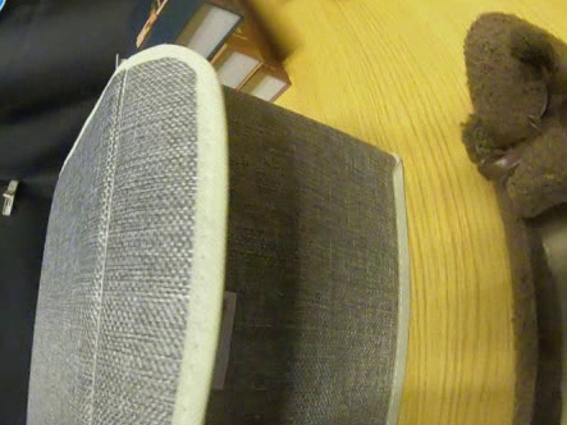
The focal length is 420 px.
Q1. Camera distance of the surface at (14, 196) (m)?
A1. 0.967 m

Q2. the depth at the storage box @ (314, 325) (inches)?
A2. 7.5 in

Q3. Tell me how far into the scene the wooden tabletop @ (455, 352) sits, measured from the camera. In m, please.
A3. 0.212 m

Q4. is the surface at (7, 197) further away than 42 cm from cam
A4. Yes

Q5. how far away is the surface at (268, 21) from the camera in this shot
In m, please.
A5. 0.470 m

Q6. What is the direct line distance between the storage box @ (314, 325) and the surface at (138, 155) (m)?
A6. 0.116 m

